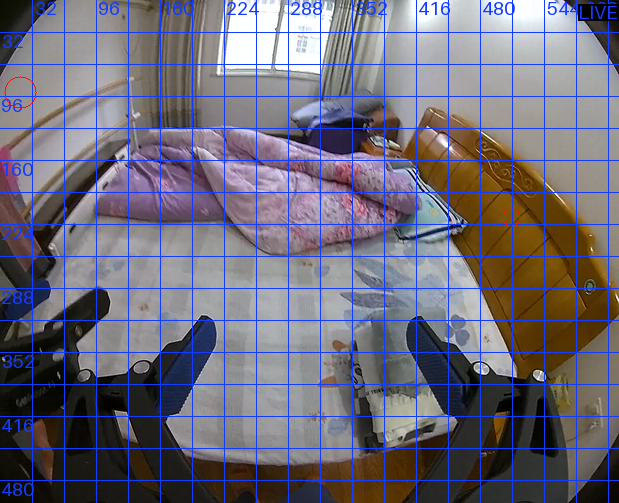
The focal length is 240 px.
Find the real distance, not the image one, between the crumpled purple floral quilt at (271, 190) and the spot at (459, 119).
1354 millimetres
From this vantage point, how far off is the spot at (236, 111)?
2917 millimetres
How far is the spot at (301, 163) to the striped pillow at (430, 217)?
752 millimetres
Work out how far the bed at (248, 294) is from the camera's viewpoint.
817 millimetres
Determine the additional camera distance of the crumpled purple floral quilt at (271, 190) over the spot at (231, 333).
307 millimetres
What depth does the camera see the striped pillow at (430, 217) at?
1180 millimetres
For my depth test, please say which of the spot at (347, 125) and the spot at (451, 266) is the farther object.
the spot at (347, 125)
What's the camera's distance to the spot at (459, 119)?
1181 millimetres
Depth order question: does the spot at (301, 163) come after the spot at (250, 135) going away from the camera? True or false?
false
